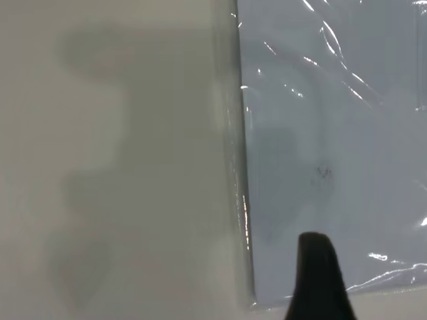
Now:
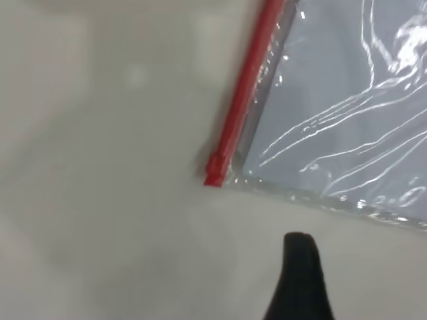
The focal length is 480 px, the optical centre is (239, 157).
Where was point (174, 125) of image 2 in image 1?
[275, 186]
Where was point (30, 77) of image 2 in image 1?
[186, 111]
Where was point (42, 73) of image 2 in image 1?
[196, 111]
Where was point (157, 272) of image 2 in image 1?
[209, 308]
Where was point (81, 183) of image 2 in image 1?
[184, 206]
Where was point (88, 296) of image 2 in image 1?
[145, 307]
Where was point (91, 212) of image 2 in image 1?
[181, 233]
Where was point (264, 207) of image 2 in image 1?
hidden
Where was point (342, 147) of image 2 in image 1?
[399, 256]
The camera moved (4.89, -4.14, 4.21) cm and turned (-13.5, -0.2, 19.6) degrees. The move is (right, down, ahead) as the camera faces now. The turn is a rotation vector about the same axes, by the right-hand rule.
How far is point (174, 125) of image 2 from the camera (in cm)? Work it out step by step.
In image 1: (275, 186)
Lens distortion: small
Corrected for the turn = (275, 186) rotated by (13.5, 0.2, -19.6) degrees = (266, 60)
Disparity in x = 266 − 174 = 92 px
Pixels from centre = 266 − 239 = 27 px
Depth = (focal length × move right − pixels from centre × move ahead) ÷ disparity = (480 × 4.89 − 27 × 4.21) ÷ 92 = (2347.2 − 113.67) ÷ 92 = 2233.53 ÷ 92 = 24.3 cm
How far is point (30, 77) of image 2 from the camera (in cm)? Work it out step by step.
In image 1: (186, 111)
Lens distortion: small
Corrected for the turn = (186, 111) rotated by (13.5, 0.2, -19.6) degrees = (152, 16)
Disparity in x = 152 − 30 = 122 px
Pixels from centre = 152 − 239 = -87 px
Depth = (focal length × move right − pixels from centre × move ahead) ÷ disparity = (480 × 4.89 − (-87) × 4.21) ÷ 122 = (2347.2 − (-366.27)) ÷ 122 = 2713.47 ÷ 122 = 22.2 cm
